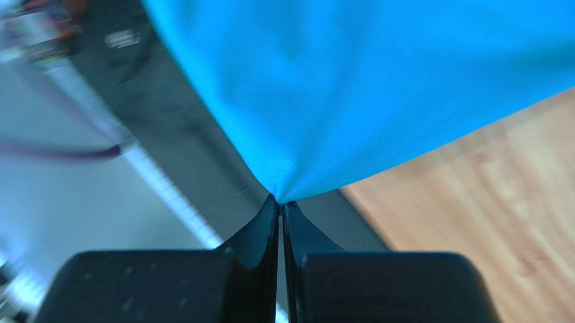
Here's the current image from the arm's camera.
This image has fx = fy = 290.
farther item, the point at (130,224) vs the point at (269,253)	the point at (130,224)
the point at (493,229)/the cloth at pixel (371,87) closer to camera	the cloth at pixel (371,87)
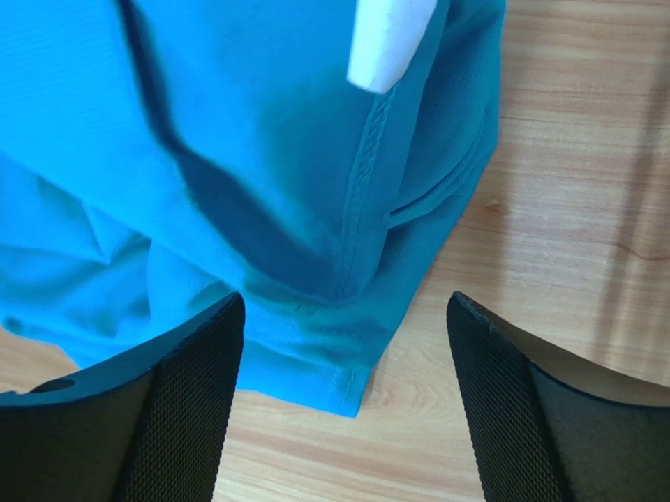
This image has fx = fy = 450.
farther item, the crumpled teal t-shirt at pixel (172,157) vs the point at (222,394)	the crumpled teal t-shirt at pixel (172,157)
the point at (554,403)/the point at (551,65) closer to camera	the point at (554,403)
